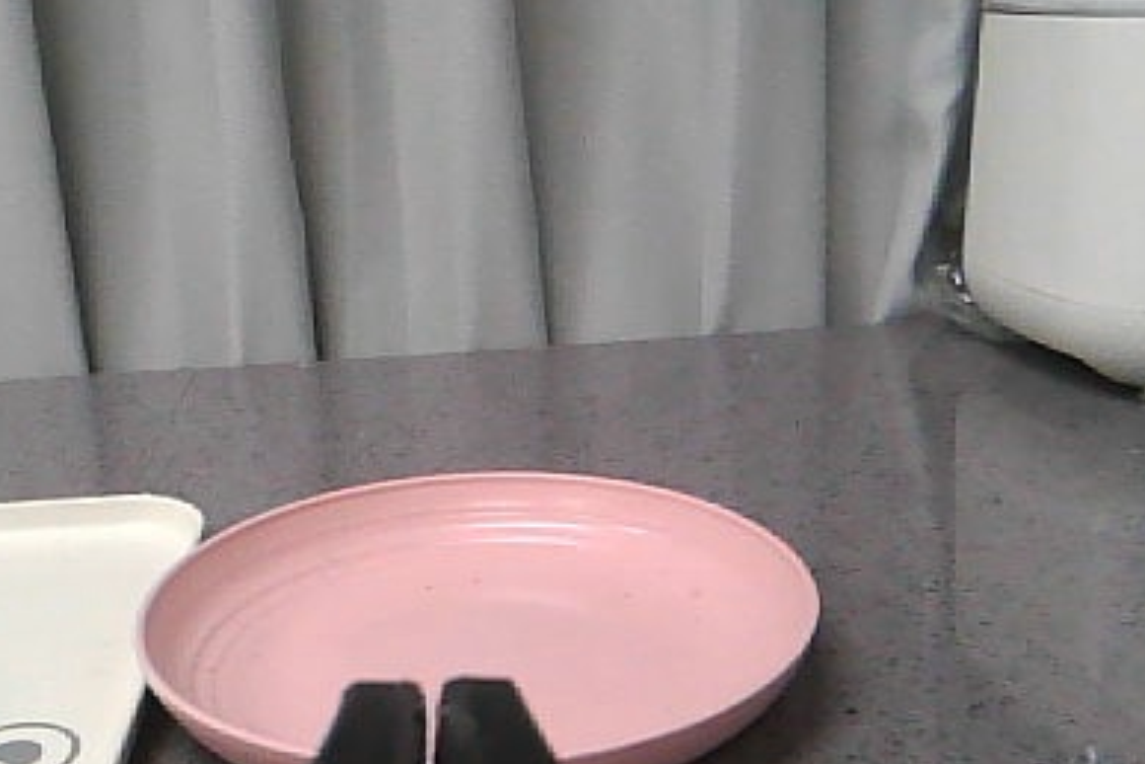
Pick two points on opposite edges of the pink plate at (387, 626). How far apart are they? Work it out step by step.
Real span ≈ 18.9 cm
Endpoints: (147, 617), (809, 642)
Apparent span = √((809 − 147)² + (642 − 617)²) = 662 px
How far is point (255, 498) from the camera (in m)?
0.599
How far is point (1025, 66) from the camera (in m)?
0.665
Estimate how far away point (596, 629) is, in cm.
45.0
